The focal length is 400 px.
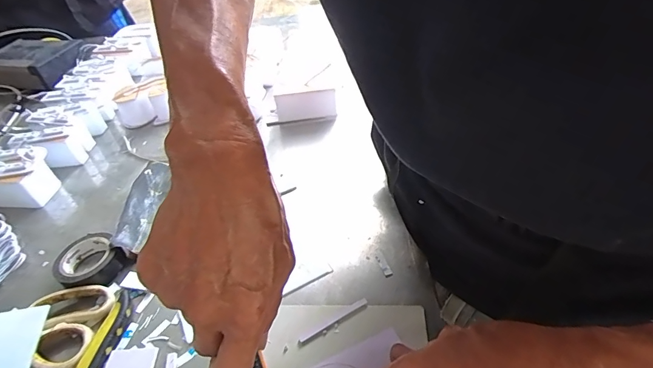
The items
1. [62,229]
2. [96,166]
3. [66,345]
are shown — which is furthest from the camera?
[96,166]

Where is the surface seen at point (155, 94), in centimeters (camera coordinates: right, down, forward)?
(-24.5, -12.7, 56.7)

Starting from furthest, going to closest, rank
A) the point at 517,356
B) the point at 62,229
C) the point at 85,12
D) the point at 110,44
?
the point at 85,12
the point at 110,44
the point at 62,229
the point at 517,356

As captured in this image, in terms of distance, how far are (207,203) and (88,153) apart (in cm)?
43.1

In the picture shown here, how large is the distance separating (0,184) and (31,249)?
0.106 m

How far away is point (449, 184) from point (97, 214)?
40.5 centimetres

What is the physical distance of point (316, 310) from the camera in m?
0.330

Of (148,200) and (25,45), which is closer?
(148,200)

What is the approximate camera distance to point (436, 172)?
0.259 metres

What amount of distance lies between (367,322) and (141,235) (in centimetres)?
25.0

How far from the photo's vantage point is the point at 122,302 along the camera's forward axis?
0.348 meters

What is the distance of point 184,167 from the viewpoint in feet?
0.725

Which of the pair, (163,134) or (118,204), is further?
(163,134)

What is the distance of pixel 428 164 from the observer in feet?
0.858

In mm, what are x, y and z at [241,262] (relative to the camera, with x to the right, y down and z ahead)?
(-46, 43, 215)

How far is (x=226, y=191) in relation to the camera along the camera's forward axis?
216mm

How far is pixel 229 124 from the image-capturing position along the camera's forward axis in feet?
0.736

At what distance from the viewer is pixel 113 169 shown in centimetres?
51.8

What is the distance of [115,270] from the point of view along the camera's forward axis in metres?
0.384

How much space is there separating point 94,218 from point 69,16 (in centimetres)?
76.1

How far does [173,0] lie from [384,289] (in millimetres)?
274

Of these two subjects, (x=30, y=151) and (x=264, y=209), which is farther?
(x=30, y=151)

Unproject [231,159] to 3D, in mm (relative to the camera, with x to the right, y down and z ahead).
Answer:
(-52, -13, 218)
